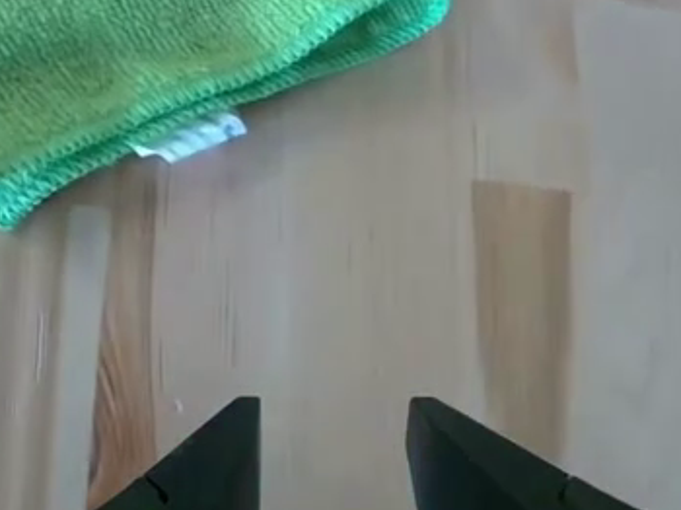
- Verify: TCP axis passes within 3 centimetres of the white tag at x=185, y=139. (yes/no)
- No.
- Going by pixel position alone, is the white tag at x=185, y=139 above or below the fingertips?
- In the picture, the white tag at x=185, y=139 is above the fingertips.
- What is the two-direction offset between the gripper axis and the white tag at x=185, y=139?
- Go 0.034 metres left and 0.045 metres up.
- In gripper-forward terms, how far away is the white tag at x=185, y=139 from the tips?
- 0.058 metres ahead.
